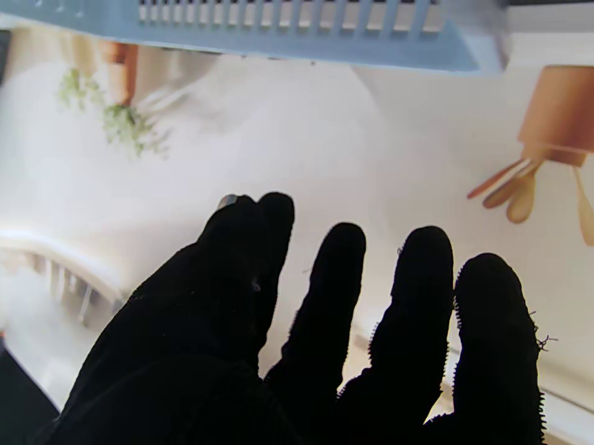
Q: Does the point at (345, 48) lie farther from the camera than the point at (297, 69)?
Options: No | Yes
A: No
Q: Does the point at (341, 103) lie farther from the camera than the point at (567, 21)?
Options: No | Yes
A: Yes
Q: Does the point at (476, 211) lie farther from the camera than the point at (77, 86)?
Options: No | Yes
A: No
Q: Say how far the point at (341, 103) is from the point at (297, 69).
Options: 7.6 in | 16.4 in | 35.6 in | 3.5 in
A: 3.5 in
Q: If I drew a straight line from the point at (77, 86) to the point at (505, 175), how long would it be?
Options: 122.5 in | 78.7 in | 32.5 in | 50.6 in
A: 32.5 in
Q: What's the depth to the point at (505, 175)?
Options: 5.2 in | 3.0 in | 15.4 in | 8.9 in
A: 15.4 in
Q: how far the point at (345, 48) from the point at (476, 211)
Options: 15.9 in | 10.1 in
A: 10.1 in
